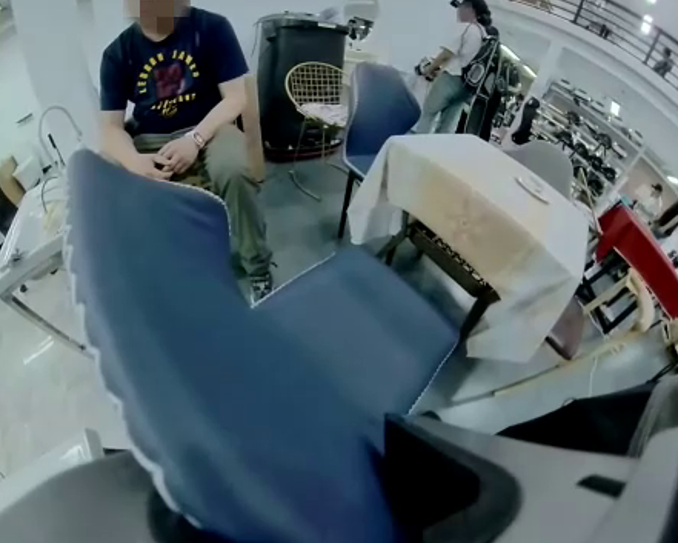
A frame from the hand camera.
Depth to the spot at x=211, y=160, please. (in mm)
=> Approximately 641 millimeters
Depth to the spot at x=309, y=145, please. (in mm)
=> Approximately 1704 millimeters
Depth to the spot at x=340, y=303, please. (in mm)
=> Approximately 485 millimeters
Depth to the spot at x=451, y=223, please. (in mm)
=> Approximately 588 millimeters
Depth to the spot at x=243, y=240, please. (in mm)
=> Approximately 786 millimeters
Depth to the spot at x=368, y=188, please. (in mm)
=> Approximately 767 millimeters
